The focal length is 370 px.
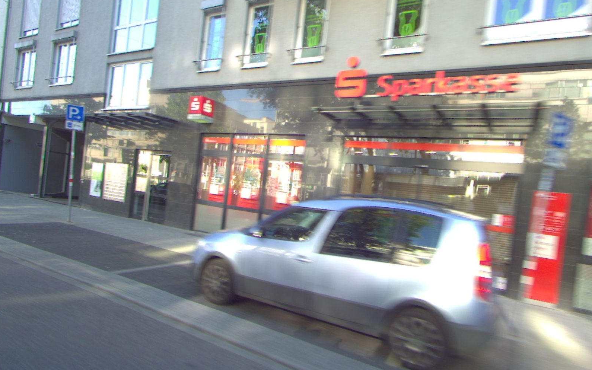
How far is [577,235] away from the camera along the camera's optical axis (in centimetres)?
633

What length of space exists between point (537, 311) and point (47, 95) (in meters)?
19.0

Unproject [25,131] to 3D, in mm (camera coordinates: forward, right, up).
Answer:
(19585, -13928, 2639)

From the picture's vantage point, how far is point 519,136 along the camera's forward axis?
6.90m

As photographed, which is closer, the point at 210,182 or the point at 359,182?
the point at 210,182

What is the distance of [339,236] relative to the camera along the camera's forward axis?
411 centimetres

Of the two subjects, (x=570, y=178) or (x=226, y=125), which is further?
(x=226, y=125)

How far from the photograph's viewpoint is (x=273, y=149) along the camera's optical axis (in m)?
11.6

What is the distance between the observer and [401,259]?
3662mm

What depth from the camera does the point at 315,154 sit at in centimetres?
923

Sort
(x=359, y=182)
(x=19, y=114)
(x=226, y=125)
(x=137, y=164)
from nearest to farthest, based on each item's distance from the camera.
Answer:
(x=226, y=125), (x=137, y=164), (x=359, y=182), (x=19, y=114)

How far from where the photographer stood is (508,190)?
1251 cm

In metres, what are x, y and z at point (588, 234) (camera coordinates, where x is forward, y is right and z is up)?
(6.31, 5.18, -0.84)

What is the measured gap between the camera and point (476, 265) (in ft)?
10.9

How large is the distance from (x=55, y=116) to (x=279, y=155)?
11.1 meters

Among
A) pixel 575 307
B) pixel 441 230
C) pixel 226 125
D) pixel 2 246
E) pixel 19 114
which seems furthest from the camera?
pixel 19 114

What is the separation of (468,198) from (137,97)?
1237 centimetres

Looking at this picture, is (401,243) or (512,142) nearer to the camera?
(401,243)

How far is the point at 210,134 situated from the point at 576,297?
964 cm

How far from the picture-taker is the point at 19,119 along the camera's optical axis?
1912cm

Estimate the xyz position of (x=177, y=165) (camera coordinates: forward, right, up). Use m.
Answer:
(11.90, -3.78, 0.58)

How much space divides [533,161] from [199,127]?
8864 mm

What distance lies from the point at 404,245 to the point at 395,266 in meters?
0.23
